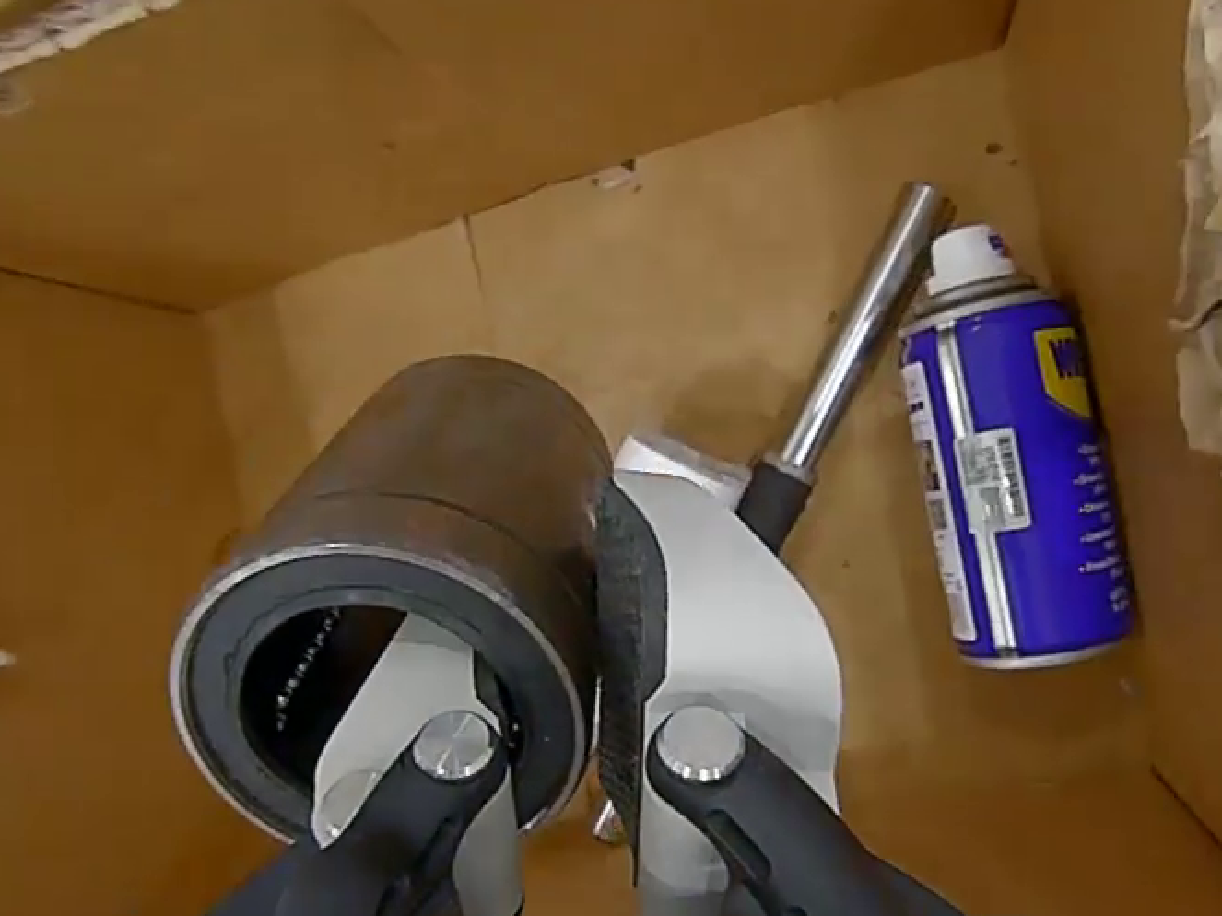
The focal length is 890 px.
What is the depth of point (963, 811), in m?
0.255
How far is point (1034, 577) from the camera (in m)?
0.196
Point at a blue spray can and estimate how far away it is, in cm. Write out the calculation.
Position in the image: (992, 354)
Opposite edges: (964, 228), (1053, 663)
Span in the image = sqrt((1053 - 964)^2 + (663 - 228)^2) = 444 px
Real span ≈ 10.3 cm
Distance from the camera = focal length * real span / span in the image = 890 * 10.3 / 444 = 20.6 cm
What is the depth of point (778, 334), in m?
0.277
